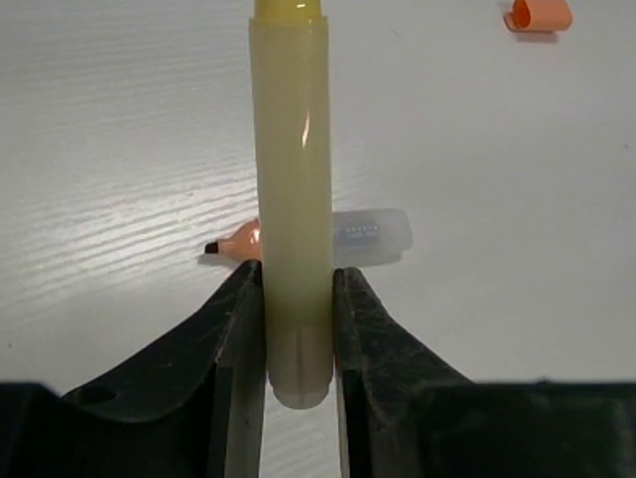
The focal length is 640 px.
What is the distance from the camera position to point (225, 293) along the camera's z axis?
0.119 metres

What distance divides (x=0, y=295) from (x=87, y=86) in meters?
0.102

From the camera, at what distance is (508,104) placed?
1.271 ft

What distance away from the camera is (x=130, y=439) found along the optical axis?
0.044m

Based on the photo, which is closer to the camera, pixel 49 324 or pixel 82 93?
pixel 49 324

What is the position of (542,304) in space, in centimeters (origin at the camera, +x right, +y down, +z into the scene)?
(12.1, 3.5, 34.3)

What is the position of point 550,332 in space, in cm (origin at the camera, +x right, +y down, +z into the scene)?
(12.3, 4.9, 33.8)

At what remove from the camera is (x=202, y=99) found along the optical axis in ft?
1.012

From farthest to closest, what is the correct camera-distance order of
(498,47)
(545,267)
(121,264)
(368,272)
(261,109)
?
1. (498,47)
2. (545,267)
3. (368,272)
4. (121,264)
5. (261,109)

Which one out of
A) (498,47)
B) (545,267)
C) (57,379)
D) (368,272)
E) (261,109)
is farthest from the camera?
(498,47)

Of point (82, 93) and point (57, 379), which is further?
point (82, 93)

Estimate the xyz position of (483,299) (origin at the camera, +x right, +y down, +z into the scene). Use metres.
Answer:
(0.086, 0.031, 0.330)

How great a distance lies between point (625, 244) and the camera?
38.3 centimetres

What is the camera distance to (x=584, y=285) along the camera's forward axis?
0.358m

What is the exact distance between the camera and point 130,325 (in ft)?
0.854

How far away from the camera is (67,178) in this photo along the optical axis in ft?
0.889

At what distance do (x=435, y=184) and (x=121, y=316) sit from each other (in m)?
0.177

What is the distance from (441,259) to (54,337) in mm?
186

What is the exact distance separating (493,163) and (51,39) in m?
0.242

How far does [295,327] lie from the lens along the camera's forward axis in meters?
0.126

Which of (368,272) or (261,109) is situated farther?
(368,272)

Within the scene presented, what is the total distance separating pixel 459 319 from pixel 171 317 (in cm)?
14.2

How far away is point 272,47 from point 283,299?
0.156ft
